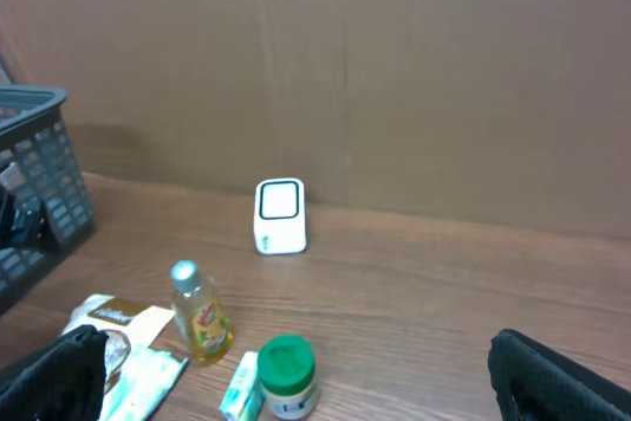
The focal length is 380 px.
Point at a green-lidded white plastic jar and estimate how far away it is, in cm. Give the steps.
Pixel: (285, 355)
Edge pixels: (260, 380), (314, 374)
Size in the image = sqrt((314 - 260)**2 + (380 - 374)**2) = 54 px
True size ~ 6.0 cm
Distance from the camera = focal length * true size / size in the image = 380 * 6.0 / 54 = 42.2 cm
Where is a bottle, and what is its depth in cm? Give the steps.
Pixel: (199, 310)
Edge pixels: (176, 320), (218, 303)
Size in the image = sqrt((218 - 176)**2 + (320 - 303)**2) = 45 px
True size ~ 5.6 cm
Distance from the camera = focal length * true size / size in the image = 380 * 5.6 / 45 = 47.3 cm
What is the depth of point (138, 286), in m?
0.662
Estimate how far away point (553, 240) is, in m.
0.673
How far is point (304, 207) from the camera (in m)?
0.689
